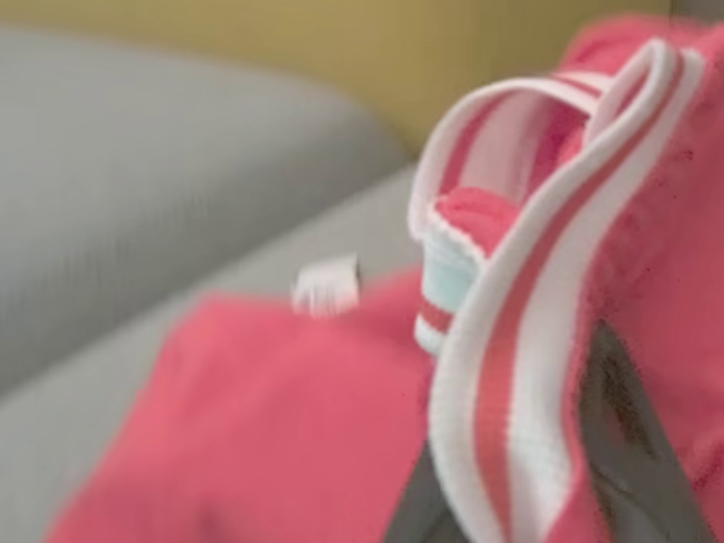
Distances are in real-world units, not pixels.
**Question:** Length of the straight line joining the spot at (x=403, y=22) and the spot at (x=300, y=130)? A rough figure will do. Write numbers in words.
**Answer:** Thirteen centimetres

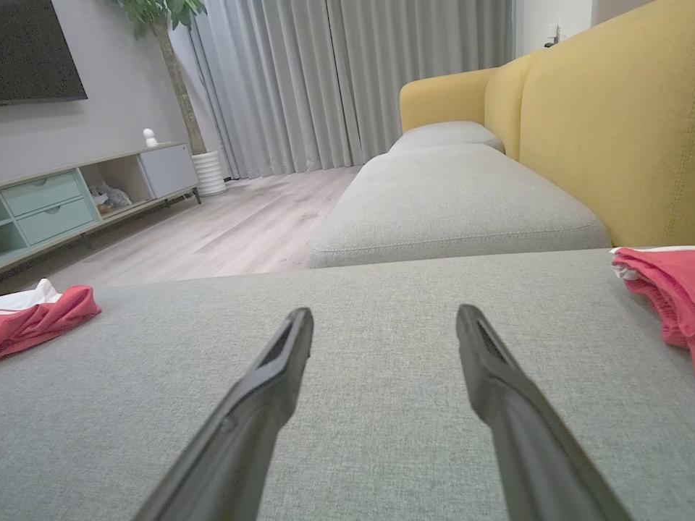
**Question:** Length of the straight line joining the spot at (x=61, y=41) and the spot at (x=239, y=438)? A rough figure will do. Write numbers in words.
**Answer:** Three hundred seventeen centimetres

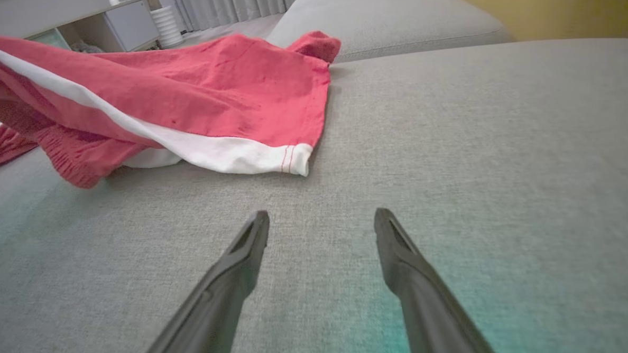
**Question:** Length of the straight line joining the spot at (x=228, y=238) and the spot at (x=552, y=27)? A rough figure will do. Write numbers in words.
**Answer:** Sixty-two centimetres

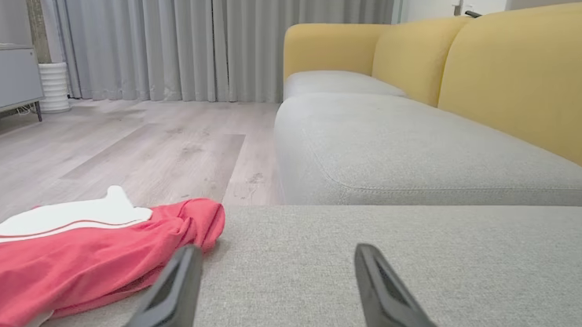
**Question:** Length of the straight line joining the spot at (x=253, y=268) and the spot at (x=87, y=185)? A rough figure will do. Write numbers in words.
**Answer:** One hundred forty-four centimetres

